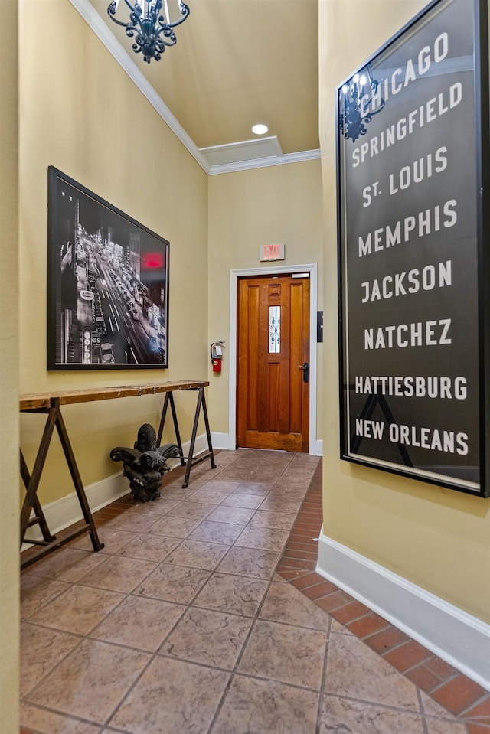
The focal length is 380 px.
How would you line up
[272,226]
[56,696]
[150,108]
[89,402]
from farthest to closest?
[272,226]
[150,108]
[89,402]
[56,696]

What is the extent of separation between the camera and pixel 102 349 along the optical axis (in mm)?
2766

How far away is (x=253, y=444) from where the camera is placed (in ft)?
15.6

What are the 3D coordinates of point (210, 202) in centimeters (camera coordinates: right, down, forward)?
(-44, -208, 477)

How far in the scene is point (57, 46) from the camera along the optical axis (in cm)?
234

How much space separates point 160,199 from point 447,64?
9.11ft

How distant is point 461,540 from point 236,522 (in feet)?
4.96

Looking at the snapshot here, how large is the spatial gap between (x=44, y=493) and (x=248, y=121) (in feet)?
12.5

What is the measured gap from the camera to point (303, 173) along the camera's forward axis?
4445 mm

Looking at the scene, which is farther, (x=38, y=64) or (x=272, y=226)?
(x=272, y=226)

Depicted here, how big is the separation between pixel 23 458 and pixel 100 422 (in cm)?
80

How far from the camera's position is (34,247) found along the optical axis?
218 cm

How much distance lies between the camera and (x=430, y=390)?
1410 millimetres

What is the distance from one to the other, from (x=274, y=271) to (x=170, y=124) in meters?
1.85

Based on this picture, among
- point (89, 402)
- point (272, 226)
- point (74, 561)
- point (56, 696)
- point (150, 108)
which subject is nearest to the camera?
point (56, 696)

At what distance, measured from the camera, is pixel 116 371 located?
117 inches

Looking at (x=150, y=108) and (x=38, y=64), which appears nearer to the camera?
(x=38, y=64)

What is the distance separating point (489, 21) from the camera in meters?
1.25

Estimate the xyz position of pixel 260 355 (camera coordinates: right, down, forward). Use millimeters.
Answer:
(195, -143, 4695)

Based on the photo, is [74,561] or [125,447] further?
[125,447]

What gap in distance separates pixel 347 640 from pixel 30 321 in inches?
86.9

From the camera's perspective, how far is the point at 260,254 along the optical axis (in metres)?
4.59

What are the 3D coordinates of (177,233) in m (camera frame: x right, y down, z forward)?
(-0.71, -1.40, 3.95)
